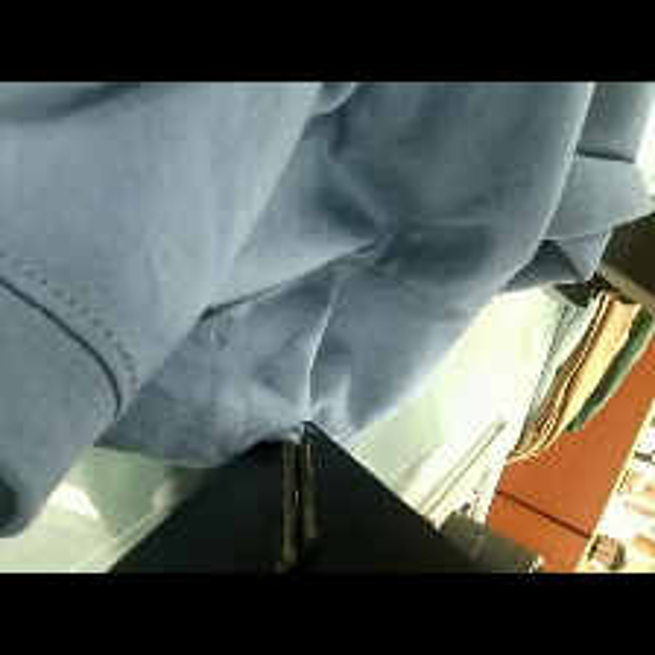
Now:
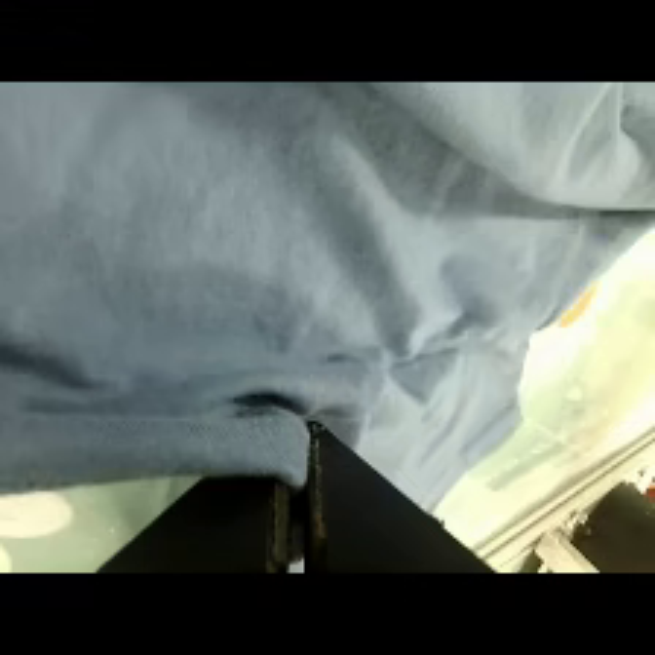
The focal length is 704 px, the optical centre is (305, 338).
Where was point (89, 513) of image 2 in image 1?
out of view
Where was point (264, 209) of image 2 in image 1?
out of view
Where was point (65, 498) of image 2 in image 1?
out of view
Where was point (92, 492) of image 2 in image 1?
out of view
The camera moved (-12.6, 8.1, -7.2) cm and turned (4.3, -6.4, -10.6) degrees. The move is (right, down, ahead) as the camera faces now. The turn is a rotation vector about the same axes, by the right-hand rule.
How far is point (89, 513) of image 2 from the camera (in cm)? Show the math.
In image 1: out of view, so can't triangulate
Estimated depth: about 18.0 cm
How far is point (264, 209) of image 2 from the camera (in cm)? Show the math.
In image 1: out of view, so can't triangulate
Estimated depth: about 16.4 cm
